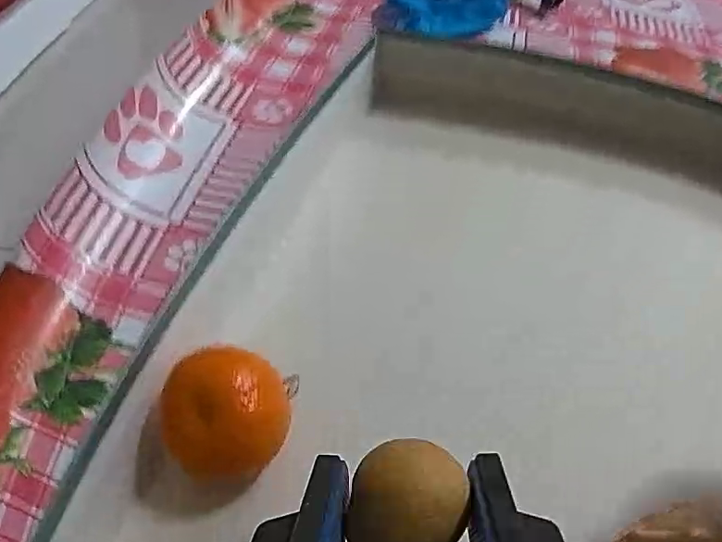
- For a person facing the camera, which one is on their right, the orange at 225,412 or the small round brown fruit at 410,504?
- the orange
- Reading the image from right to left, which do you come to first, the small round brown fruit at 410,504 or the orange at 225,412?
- the small round brown fruit
